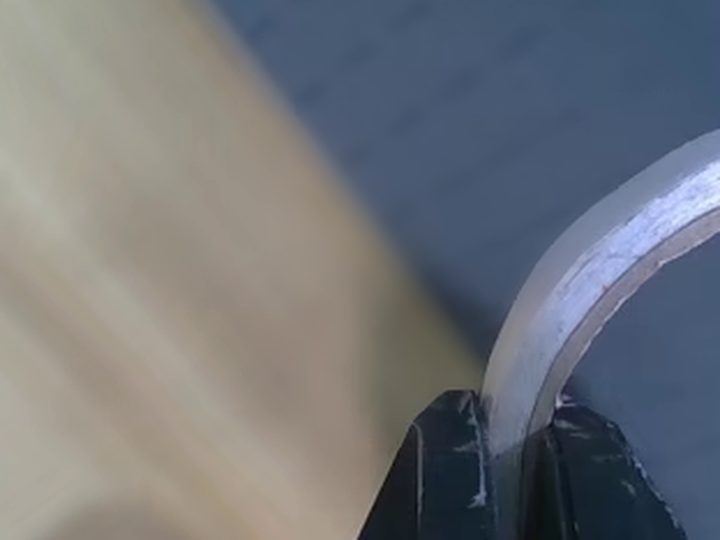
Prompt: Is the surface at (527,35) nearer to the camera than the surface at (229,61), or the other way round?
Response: the surface at (527,35)

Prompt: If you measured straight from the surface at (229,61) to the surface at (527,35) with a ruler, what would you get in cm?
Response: 9.9 centimetres

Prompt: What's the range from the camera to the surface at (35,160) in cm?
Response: 24.5 centimetres

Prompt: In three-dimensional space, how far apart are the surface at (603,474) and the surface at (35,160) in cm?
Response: 19.0 centimetres

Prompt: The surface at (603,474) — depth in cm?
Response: 9.9 centimetres

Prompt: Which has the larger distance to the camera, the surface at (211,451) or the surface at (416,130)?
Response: the surface at (416,130)

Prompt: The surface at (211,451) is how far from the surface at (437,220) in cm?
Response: 10.9 centimetres

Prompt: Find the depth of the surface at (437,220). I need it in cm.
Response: 30.3 centimetres

